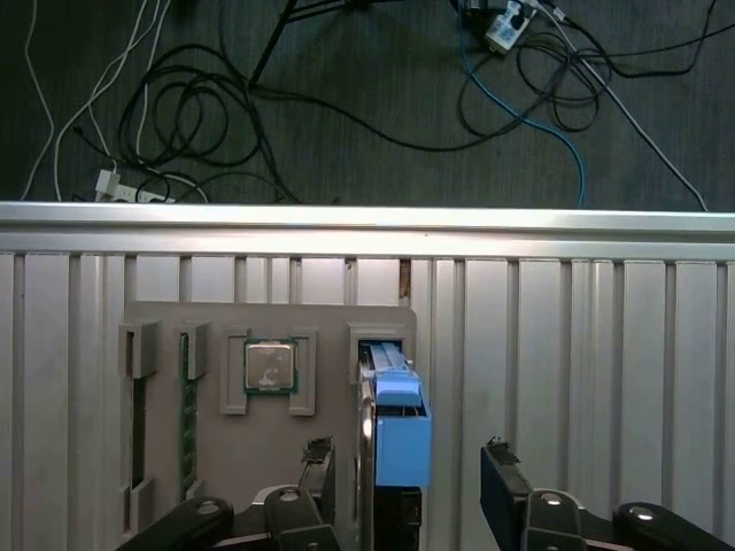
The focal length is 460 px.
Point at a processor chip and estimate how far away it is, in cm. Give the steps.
Location: (269, 358)
Endpoints: (270, 341), (270, 393)
Size in pixels = 393 - 341 = 52 px
Physical size: about 3.5 cm
Distance from the camera = focal length * physical size / size in pixels = 460 * 3.5 / 52 = 31.0 cm
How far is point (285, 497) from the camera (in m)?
0.103
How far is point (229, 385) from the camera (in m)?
0.311
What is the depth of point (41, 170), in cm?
115.5
